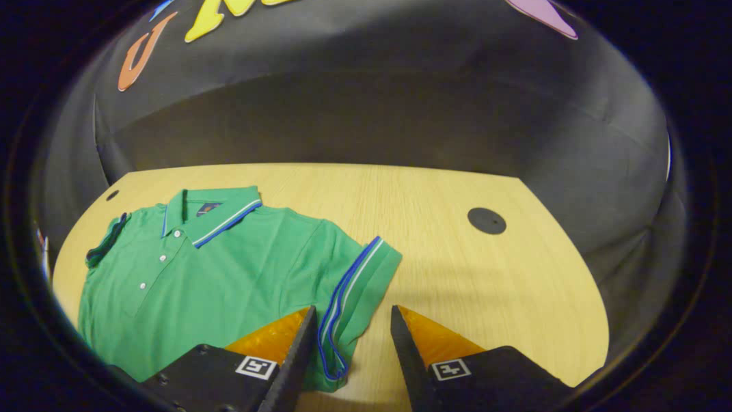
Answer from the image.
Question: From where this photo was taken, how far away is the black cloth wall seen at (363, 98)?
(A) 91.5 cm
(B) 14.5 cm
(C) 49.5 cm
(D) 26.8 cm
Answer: D

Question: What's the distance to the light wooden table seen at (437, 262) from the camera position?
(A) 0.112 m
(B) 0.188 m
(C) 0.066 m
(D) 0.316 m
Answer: B

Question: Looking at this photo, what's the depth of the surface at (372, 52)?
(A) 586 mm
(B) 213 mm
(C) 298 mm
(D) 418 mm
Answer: B

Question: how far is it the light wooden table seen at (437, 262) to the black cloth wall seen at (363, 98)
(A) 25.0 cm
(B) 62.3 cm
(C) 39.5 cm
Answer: A

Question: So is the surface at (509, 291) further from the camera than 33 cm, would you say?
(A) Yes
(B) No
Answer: B

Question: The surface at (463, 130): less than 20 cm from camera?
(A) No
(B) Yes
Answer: A

